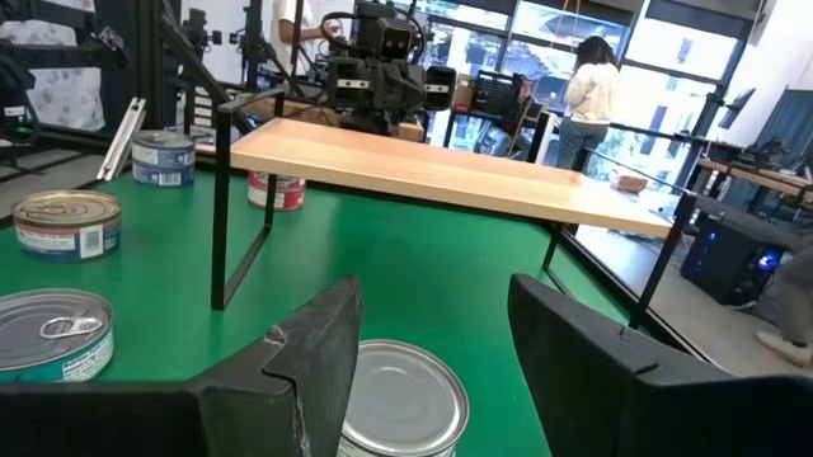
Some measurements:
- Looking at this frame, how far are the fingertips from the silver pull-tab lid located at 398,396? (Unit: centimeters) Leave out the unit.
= 15.1
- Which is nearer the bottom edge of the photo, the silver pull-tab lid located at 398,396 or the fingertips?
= the silver pull-tab lid located at 398,396
